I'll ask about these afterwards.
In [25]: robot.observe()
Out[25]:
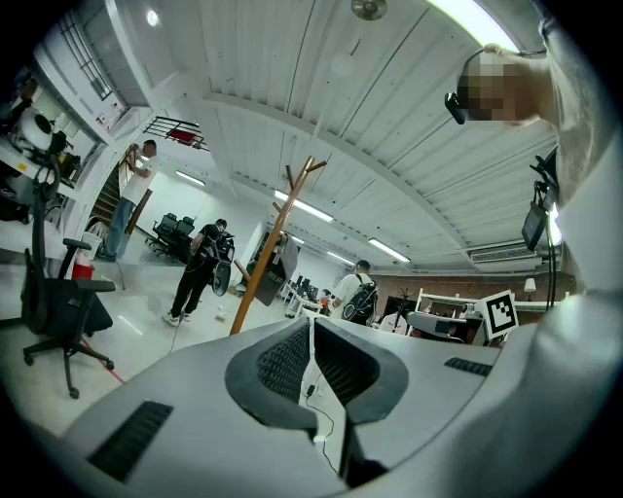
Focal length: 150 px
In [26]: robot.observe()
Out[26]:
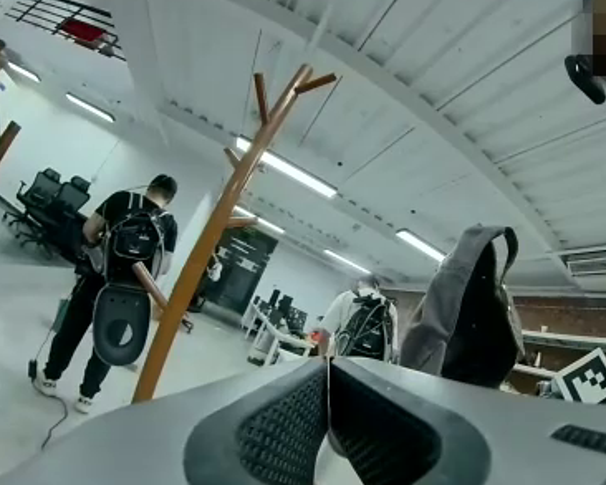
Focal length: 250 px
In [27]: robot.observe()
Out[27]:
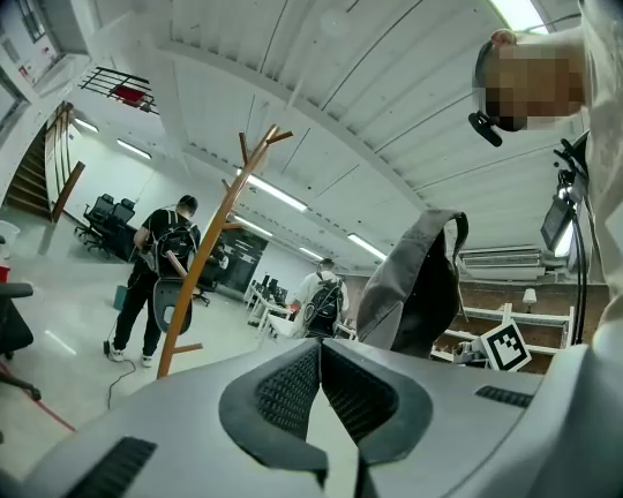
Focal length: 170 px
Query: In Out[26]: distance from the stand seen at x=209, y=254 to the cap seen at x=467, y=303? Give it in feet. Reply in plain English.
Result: About 1.3 ft apart.
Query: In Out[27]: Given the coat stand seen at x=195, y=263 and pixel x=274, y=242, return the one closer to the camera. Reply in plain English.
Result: The coat stand seen at x=195, y=263, by the look of it.
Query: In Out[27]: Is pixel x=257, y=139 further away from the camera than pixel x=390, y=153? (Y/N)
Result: Y
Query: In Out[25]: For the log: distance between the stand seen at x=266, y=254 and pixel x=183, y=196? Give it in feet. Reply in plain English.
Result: I'd say 17.3 ft.
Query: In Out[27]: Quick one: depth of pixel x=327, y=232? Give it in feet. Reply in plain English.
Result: Around 13.6 ft.
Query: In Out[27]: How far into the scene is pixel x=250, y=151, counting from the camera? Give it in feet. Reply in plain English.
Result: Its depth is about 8.2 ft.
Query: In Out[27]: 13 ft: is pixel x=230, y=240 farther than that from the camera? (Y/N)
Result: Y
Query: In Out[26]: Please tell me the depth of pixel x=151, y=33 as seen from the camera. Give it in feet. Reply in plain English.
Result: That's 6.1 ft.
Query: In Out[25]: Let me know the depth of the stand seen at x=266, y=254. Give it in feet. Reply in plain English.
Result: That's 1.7 ft.
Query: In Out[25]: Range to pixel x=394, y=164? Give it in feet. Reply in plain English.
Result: Roughly 5.2 ft from the viewpoint.
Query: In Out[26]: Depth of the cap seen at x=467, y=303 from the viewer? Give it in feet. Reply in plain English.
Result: Maybe 0.8 ft.
